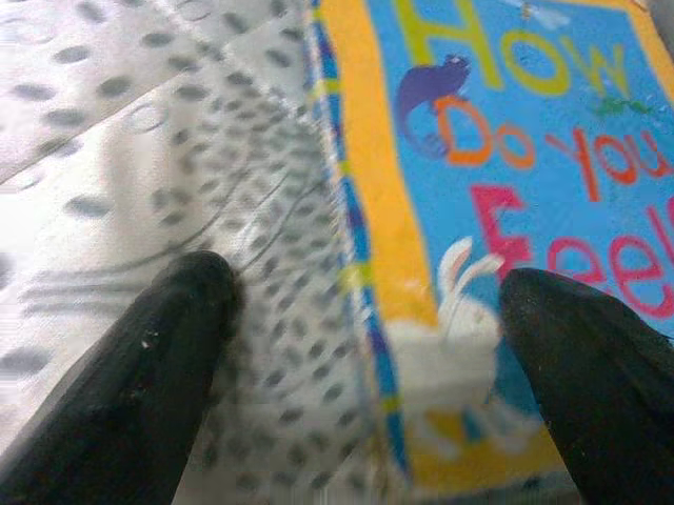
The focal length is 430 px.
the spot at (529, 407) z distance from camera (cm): 10.0
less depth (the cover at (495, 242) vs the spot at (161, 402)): spot at (161, 402)
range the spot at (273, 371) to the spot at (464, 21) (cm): 13.1
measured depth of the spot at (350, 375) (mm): 97
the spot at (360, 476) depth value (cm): 9.1
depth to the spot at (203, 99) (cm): 11.7
